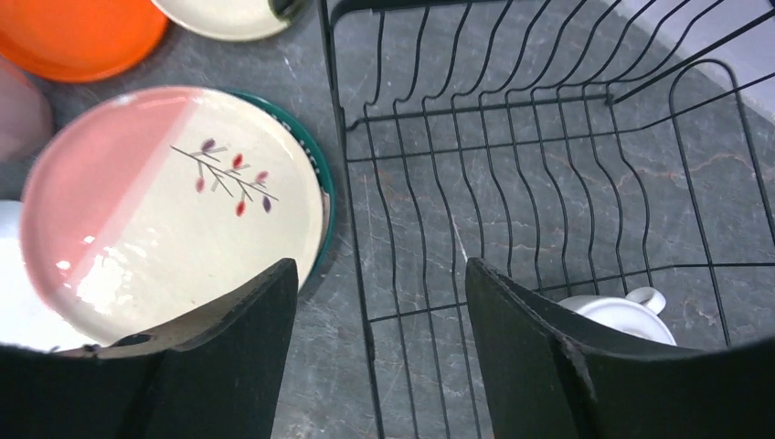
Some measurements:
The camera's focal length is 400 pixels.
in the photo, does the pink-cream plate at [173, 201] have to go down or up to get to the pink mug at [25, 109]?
Up.
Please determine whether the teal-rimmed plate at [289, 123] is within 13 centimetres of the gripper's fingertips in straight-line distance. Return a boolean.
False
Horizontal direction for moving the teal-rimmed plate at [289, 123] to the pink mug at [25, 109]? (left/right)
Left.
